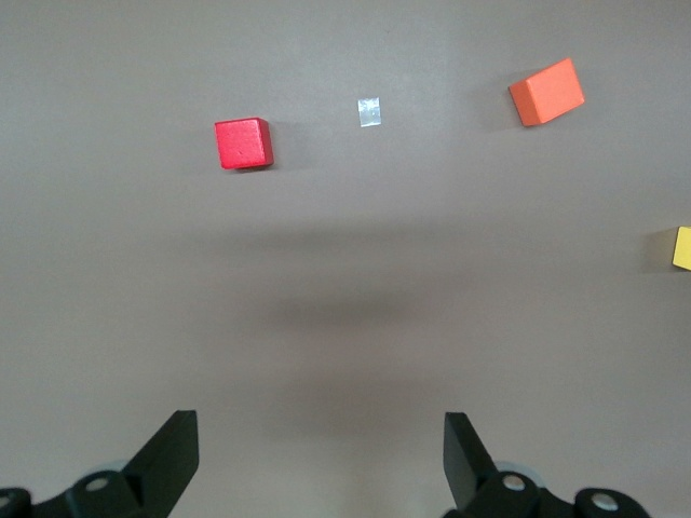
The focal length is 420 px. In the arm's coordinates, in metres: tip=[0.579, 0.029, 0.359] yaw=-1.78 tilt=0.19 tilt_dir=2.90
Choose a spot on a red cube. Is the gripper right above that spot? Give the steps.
Red cube: at (243, 144)
Going straight down, the gripper lands at: (341, 232)
Error right in the picture ≈ -0.101 m
Error up in the picture ≈ 0.108 m
Picture right, in the arm's axes = (cos(yaw), sin(yaw)) = (cos(-1.78), sin(-1.78)) = (-0.208, -0.978)
Picture up, in the arm's axes = (-sin(yaw), cos(yaw)) = (0.978, -0.208)
Move = error right × picture right + error up × picture up = -0.101 × (-0.208, -0.978) + 0.108 × (0.978, -0.208) = (0.127, 0.076) m
Target = tip + move = (0.579, 0.029) + (0.127, 0.076) = (0.706, 0.105) m
Distance to move = √(0.127² + 0.076²) = 0.148 m
Lined up (within 0.02 m)? 0.148 ≥ 0.02, so no
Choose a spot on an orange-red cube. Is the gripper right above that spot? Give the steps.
Orange-red cube: at (546, 92)
Going straight down, the gripper lands at: (341, 232)
Error right in the picture ≈ 0.221 m
Error up in the picture ≈ 0.154 m
Picture right, in the arm's axes = (cos(yaw), sin(yaw)) = (cos(-1.78), sin(-1.78)) = (-0.208, -0.978)
Picture up, in the arm's axes = (-sin(yaw), cos(yaw)) = (0.978, -0.208)
Move = error right × picture right + error up × picture up = 0.221 × (-0.208, -0.978) + 0.154 × (0.978, -0.208) = (0.105, -0.248) m
Target = tip + move = (0.579, 0.029) + (0.105, -0.248) = (0.684, -0.219) m
Distance to move = √(0.105² + (-0.248)²) = 0.269 m
Lined up (within 0.02 m)? 0.269 ≥ 0.02, so no
